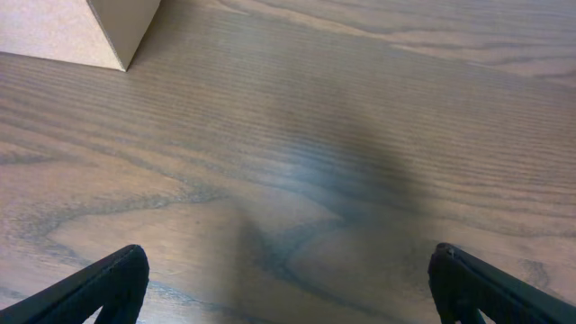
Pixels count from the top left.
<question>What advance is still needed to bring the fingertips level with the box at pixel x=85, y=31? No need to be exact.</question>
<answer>About 6 inches</answer>
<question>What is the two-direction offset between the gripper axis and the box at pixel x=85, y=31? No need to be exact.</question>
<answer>Left 6 inches and up 3 inches</answer>
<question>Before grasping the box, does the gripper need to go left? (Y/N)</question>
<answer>Y</answer>
